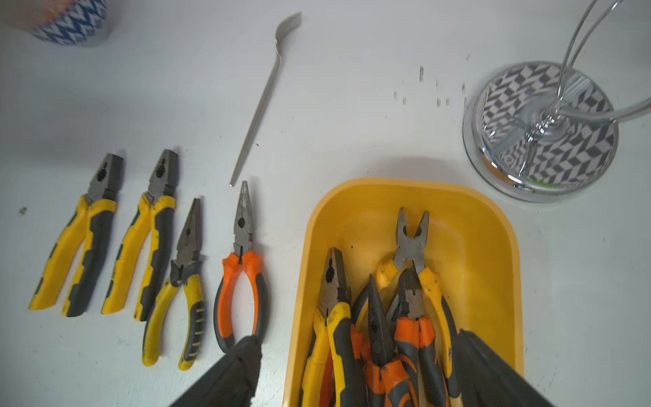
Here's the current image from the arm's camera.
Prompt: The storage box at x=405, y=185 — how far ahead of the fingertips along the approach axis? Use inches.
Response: 4.4 inches forward.

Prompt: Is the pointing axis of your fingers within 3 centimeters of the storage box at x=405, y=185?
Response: No.

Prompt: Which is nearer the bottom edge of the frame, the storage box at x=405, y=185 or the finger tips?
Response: The finger tips.

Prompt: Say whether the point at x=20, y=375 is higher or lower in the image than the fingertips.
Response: Lower.

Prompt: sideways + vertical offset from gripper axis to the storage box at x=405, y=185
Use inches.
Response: 1.9 inches right; 1.0 inches up.

